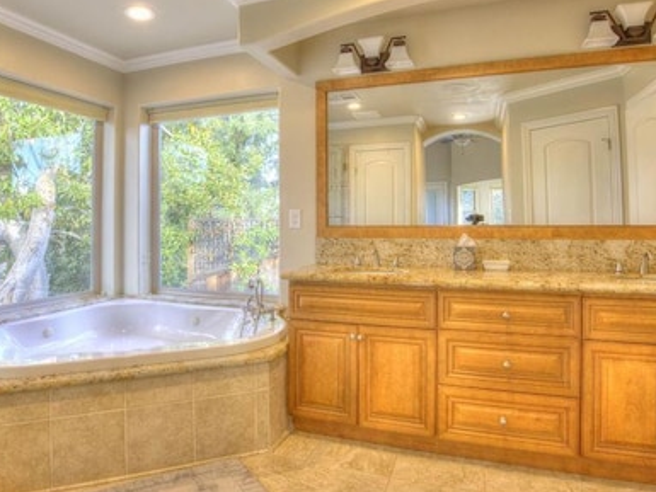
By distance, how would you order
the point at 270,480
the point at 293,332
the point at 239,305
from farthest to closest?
1. the point at 239,305
2. the point at 293,332
3. the point at 270,480

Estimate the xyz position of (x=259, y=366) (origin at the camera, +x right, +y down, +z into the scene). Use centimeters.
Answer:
(-36, 60, 239)

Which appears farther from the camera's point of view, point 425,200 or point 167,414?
point 425,200

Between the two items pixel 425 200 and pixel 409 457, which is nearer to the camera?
pixel 409 457

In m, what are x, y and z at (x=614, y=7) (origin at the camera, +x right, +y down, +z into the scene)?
(1.50, -1.27, 2.51)

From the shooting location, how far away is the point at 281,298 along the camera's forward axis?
3240mm

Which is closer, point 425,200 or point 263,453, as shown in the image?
point 263,453

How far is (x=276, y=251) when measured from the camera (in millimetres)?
3304

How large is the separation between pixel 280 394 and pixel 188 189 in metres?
1.82

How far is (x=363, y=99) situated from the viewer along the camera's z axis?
9.78ft

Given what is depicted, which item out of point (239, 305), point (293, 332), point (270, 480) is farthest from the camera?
point (239, 305)

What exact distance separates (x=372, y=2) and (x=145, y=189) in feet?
7.59

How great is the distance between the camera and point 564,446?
229cm

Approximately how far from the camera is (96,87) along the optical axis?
10.9ft

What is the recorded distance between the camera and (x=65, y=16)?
2.65 meters

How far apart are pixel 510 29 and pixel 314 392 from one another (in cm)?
230

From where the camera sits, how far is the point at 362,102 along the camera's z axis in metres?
2.99

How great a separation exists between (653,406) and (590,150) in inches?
50.7

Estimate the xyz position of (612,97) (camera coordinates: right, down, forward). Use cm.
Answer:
(153, -82, 261)

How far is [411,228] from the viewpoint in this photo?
295 centimetres

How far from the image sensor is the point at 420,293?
241 cm

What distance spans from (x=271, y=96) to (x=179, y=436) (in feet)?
7.38

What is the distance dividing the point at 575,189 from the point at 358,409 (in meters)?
1.69
